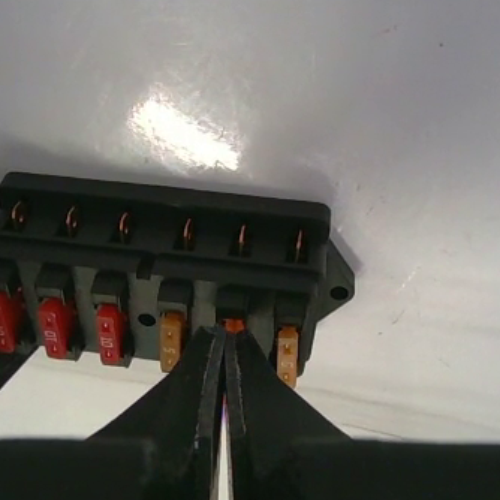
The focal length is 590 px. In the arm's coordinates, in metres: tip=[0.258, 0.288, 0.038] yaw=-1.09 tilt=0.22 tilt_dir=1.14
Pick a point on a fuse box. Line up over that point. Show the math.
Fuse box: at (156, 258)
Where the gripper would land: (218, 314)
Gap right in the image ≈ -0.017 m
Gap up in the image ≈ 0.013 m
Image right, in the arm's axes = (cos(yaw), sin(yaw)) = (cos(-1.09), sin(-1.09)) = (0.462, -0.887)
Image up, in the arm's axes = (-sin(yaw), cos(yaw)) = (0.887, 0.462)
Move = gap right × image right + gap up × image up = -0.017 × (0.462, -0.887) + 0.013 × (0.887, 0.462) = (0.004, 0.021) m
New position = tip + move = (0.258, 0.288) + (0.004, 0.021) = (0.262, 0.309) m
Length of the move = √(0.004² + 0.021²) = 0.021 m
Lined up already (within 0.02 m)? 0.021 ≥ 0.02, so no
